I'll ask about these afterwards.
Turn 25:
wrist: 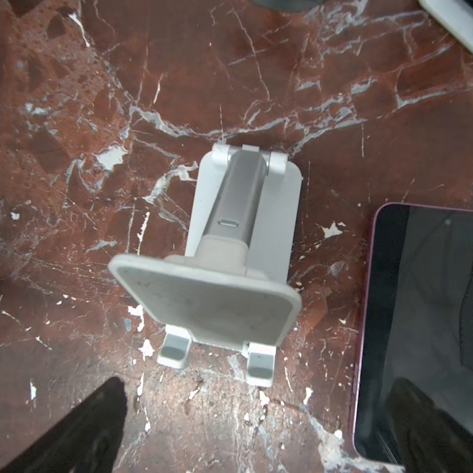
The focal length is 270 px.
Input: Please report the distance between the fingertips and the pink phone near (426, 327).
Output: Roughly 12.4 centimetres
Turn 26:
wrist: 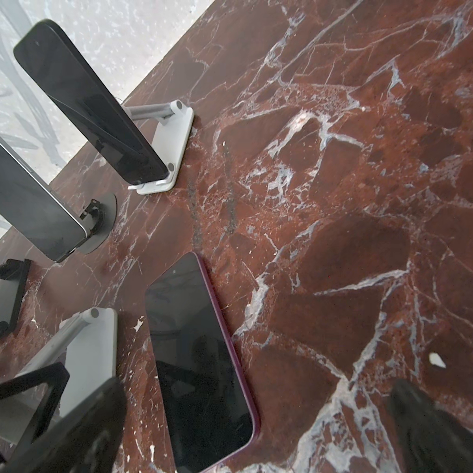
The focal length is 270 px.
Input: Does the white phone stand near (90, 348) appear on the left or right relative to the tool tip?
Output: Left
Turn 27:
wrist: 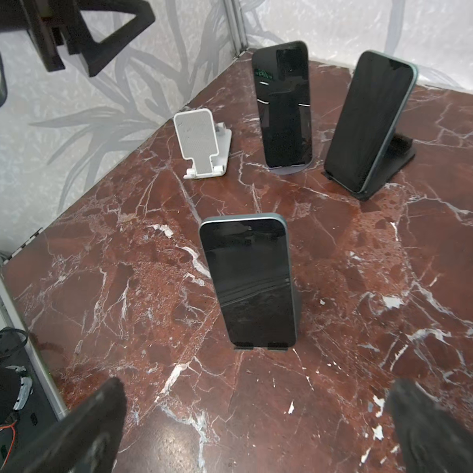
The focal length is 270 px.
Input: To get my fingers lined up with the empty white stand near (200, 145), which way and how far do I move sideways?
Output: 8.2 centimetres left
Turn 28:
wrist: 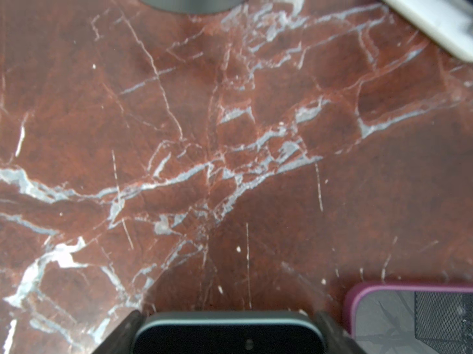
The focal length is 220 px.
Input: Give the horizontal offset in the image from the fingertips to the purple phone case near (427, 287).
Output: 8.3 centimetres right
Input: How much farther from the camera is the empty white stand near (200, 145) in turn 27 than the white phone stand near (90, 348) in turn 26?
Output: 16.8 centimetres
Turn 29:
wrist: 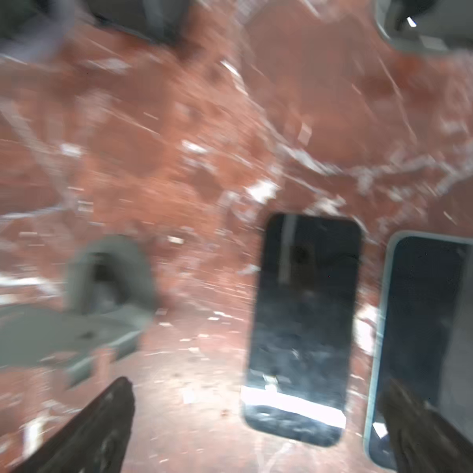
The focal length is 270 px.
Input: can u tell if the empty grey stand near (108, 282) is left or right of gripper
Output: Left
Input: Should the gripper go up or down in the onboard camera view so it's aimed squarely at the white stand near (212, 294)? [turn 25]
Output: Up
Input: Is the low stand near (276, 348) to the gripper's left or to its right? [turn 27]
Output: Right
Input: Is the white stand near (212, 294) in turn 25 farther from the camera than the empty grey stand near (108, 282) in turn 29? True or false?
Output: False
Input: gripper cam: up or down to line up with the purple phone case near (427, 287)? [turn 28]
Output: Up
